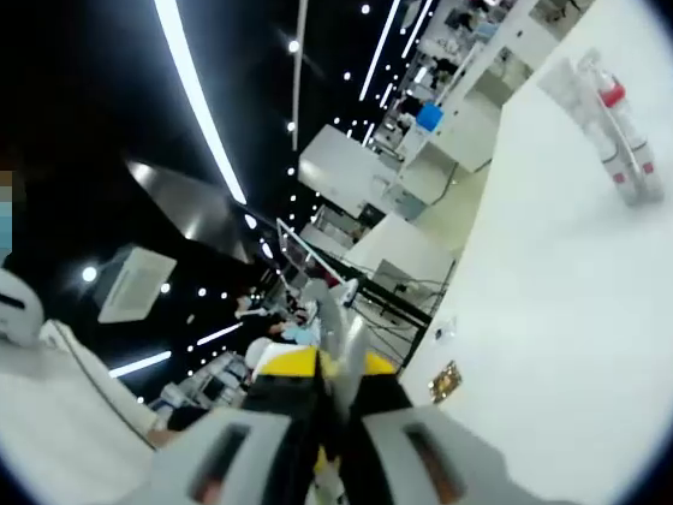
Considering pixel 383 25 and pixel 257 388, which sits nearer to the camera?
pixel 257 388

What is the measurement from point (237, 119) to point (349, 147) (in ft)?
8.25

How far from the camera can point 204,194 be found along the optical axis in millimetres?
509

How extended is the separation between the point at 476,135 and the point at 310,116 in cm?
307.3

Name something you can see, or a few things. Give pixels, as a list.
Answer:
- skincare bottles [617,130]

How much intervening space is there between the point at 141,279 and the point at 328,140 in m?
4.10

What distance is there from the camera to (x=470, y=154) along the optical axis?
95.06 inches

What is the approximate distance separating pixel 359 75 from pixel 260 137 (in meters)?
2.90

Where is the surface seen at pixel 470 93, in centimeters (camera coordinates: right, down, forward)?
(135.3, -154.1, 186.1)

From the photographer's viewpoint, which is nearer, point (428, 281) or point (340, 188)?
point (428, 281)

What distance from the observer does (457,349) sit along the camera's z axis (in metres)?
0.38

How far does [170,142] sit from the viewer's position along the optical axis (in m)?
1.92

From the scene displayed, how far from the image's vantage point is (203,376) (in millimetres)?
4698

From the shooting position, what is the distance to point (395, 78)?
472.5cm

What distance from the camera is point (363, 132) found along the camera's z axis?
5.00 metres

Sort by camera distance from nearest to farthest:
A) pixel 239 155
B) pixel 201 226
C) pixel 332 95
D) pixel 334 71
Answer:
pixel 201 226 → pixel 239 155 → pixel 334 71 → pixel 332 95

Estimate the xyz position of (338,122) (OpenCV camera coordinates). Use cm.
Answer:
(6.0, -285.2, 500.3)

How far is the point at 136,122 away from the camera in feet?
4.60
